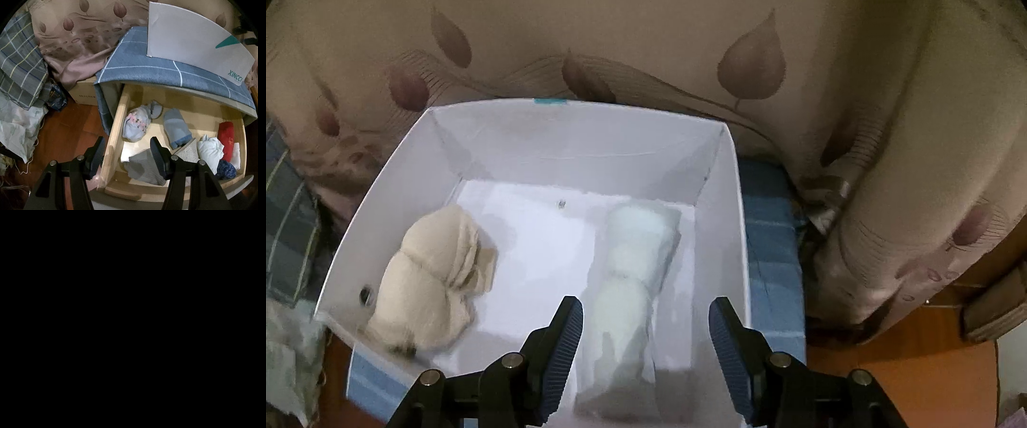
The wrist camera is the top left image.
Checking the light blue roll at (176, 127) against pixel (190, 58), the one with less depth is pixel (190, 58).
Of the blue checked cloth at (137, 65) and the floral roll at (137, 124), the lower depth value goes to the blue checked cloth.
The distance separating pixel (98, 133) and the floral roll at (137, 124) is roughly 0.431 meters.
